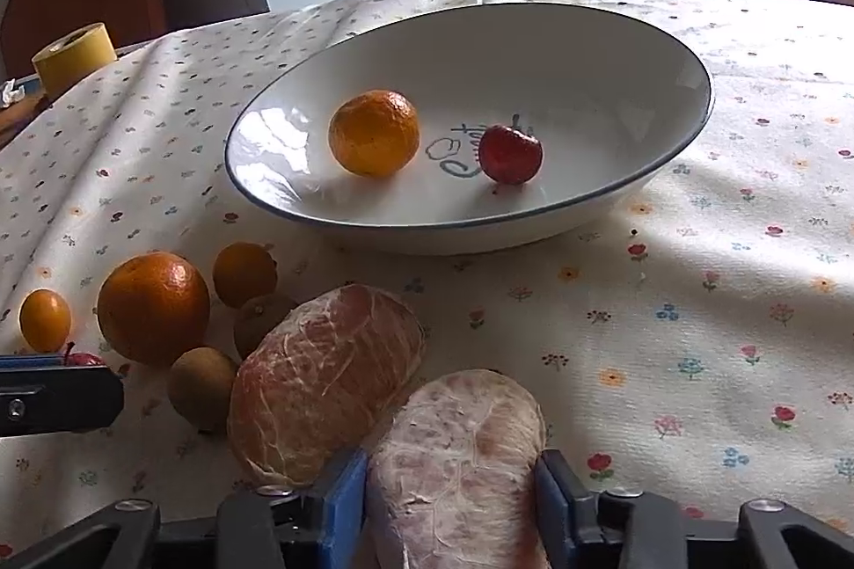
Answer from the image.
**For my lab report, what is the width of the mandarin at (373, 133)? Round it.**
0.04 meters

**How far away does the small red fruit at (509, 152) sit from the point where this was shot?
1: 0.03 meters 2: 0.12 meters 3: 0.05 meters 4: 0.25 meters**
4: 0.25 meters

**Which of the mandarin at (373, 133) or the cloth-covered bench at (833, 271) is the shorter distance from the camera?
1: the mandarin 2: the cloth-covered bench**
2: the cloth-covered bench

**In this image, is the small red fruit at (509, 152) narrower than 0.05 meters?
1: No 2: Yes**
2: Yes

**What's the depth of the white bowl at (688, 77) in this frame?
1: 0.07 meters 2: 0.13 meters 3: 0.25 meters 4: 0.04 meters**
3: 0.25 meters

